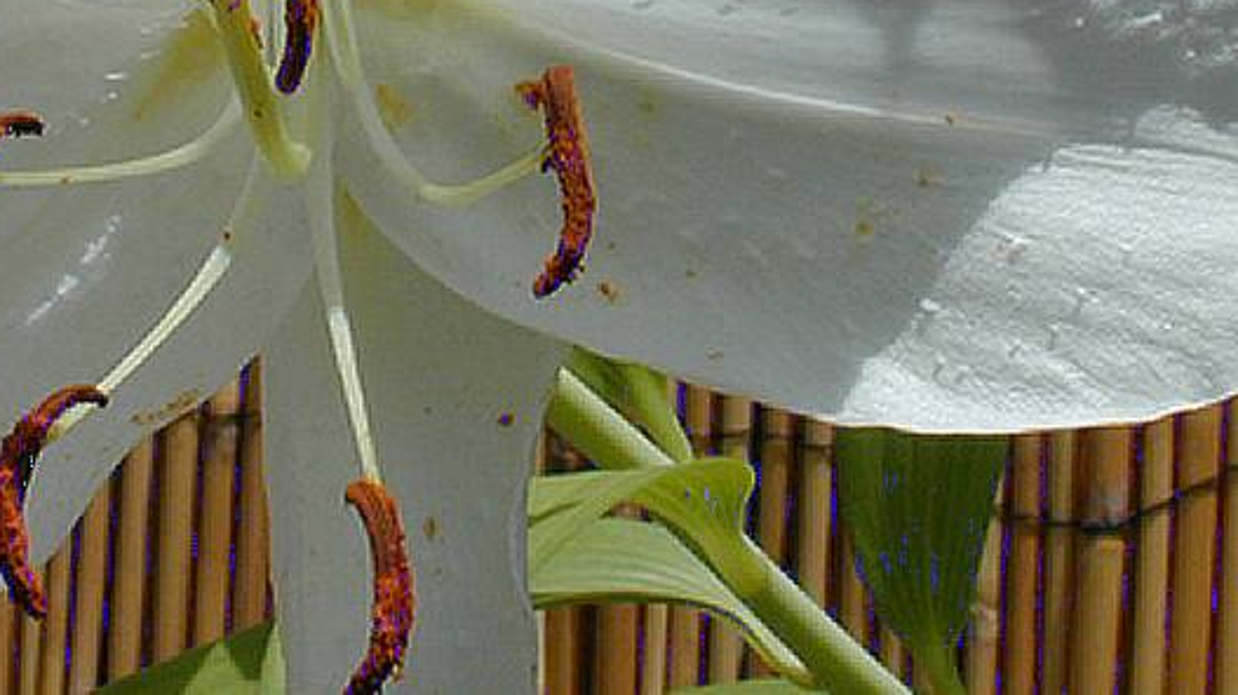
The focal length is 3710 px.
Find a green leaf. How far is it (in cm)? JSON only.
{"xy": [644, 578], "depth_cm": 52.8}
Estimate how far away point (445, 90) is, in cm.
41.7
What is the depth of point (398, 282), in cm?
40.9
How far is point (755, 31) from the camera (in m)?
0.390
